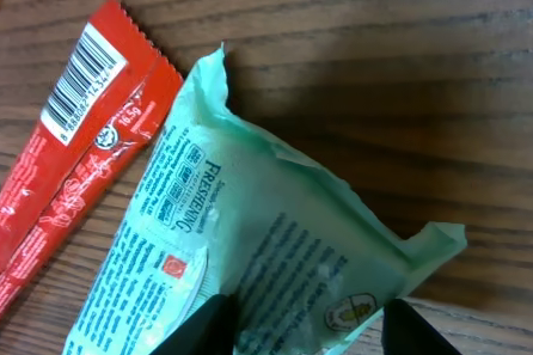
Suppose a straight sweep across the picture passes the long red stick packet located at (118, 74) and then the teal packet located at (246, 225). Does it end on the left or right side?
Right.
To fix the centring error on the long red stick packet located at (118, 74), should the camera be rotated right or left?
Left.
Is it wrong to say the teal packet located at (246, 225) isn't to the left of the barcode label located at (97, 62)?
No.
Which side of the barcode label located at (97, 62) do I put my fingers on to slide it farther from the gripper, right or left, in the camera view?
Right.
